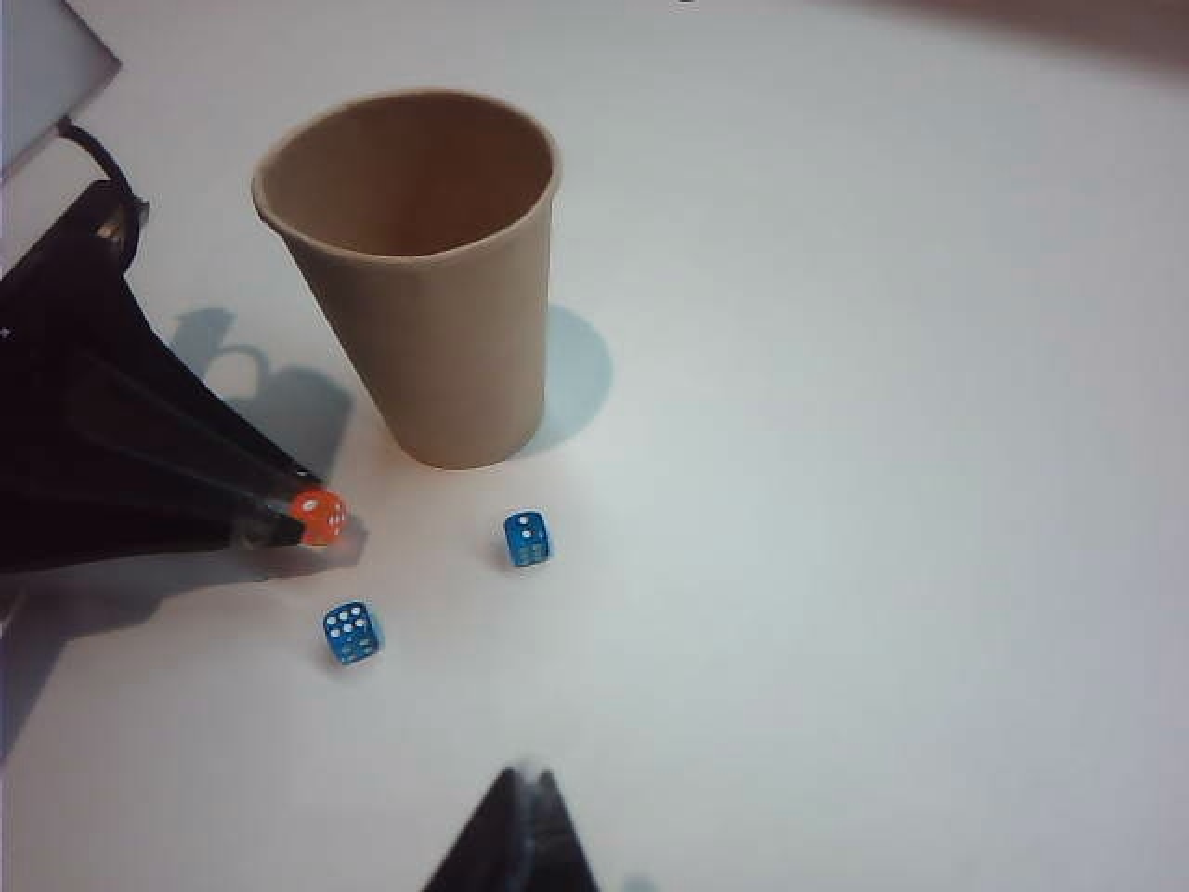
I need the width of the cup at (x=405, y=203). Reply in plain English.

About 6.8cm across.

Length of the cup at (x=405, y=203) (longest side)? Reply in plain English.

Roughly 10.2cm.

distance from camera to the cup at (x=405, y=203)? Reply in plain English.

The camera is 25.6cm from the cup at (x=405, y=203).

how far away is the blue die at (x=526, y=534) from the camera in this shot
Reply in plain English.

24.1cm.

